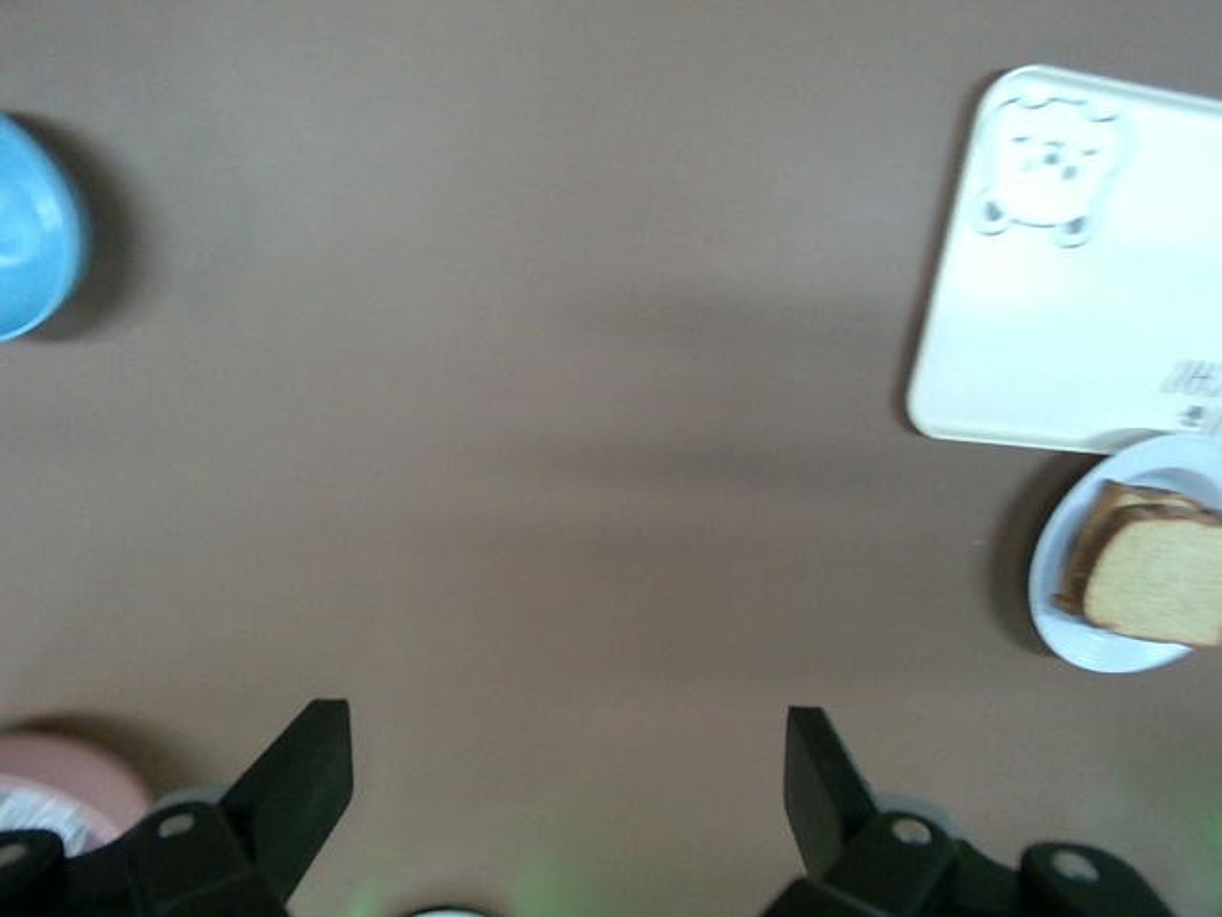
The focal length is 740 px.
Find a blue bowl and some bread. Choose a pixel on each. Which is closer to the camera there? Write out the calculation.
Blue bowl: at (44, 228), depth ≈ 43.4 cm
Bread: at (1152, 587), depth ≈ 57.6 cm
Depths: 43.4 < 57.6
Closer to the camera: blue bowl
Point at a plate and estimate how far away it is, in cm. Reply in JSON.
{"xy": [1180, 463], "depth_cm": 59.4}
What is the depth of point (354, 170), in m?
0.463
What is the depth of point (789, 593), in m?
0.603
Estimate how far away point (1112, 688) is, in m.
0.688
